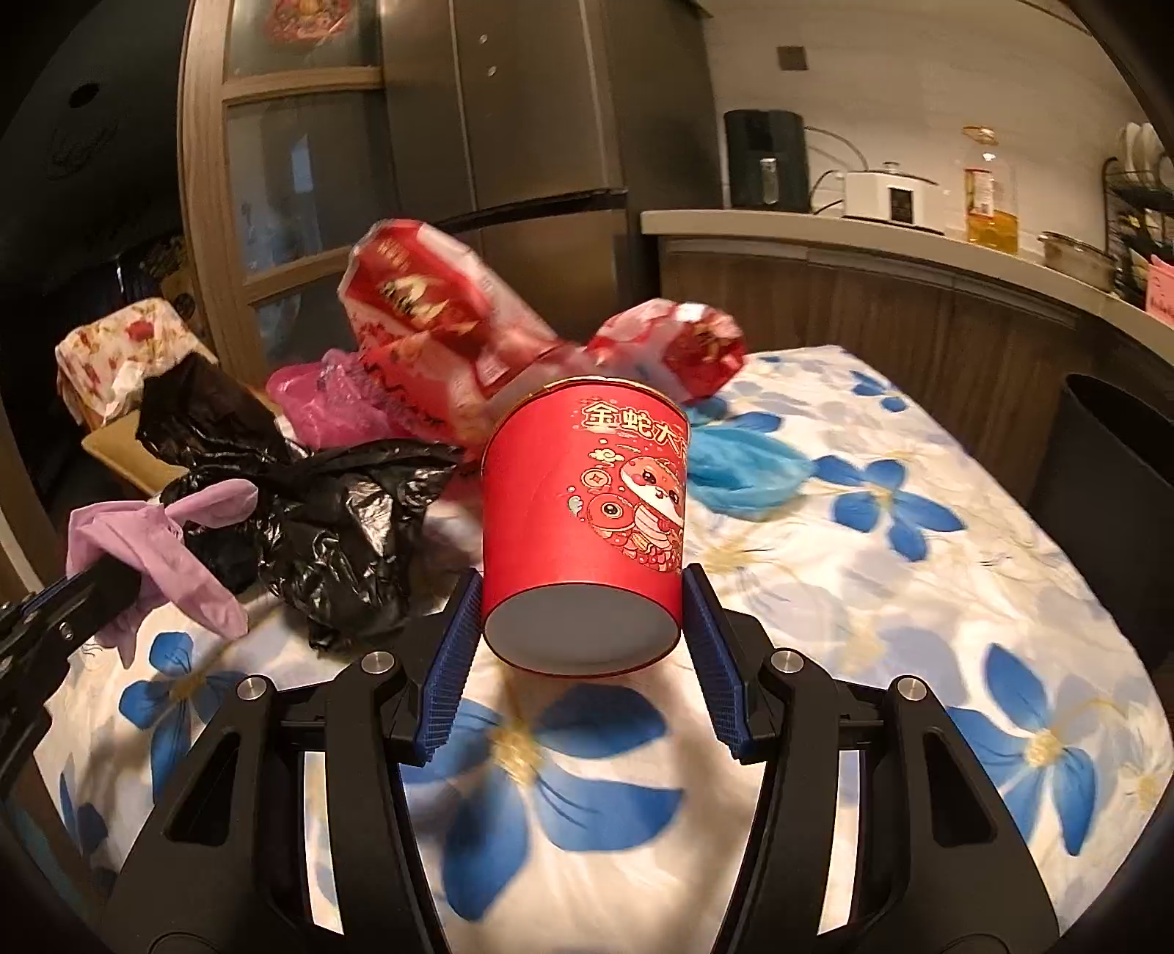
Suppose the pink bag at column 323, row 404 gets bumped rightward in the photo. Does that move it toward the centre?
yes
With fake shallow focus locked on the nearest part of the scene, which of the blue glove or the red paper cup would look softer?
the blue glove
